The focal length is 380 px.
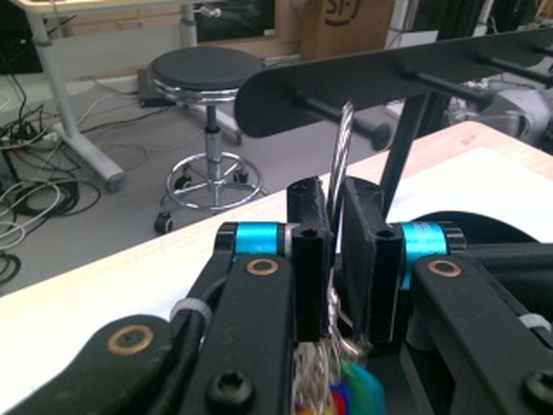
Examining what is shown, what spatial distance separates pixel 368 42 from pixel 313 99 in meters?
2.591

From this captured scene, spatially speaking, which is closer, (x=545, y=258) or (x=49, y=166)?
(x=545, y=258)

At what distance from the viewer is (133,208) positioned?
1359 millimetres

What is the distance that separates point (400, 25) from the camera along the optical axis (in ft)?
6.429

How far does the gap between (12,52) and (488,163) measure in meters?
2.478

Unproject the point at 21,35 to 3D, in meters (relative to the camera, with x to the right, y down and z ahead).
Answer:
(-1.349, -0.913, 2.062)

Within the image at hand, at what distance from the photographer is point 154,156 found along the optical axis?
63.73 inches

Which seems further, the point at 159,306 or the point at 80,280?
the point at 80,280

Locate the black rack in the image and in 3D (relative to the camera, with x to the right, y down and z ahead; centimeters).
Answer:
(391, 73), at (5.1, -6.0, 16.4)

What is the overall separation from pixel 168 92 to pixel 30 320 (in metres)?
0.762

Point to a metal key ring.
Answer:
(341, 151)

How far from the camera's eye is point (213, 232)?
14.41 inches

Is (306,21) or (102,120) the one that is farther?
(306,21)

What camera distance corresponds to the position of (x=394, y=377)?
0.245 metres

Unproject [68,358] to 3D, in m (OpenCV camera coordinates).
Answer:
(-0.136, 0.099, 0.252)

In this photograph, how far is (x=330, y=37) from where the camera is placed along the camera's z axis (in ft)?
7.687

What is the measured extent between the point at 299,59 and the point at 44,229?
2.017 m

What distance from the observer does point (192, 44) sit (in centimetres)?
166.2

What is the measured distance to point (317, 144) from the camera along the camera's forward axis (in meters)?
1.791
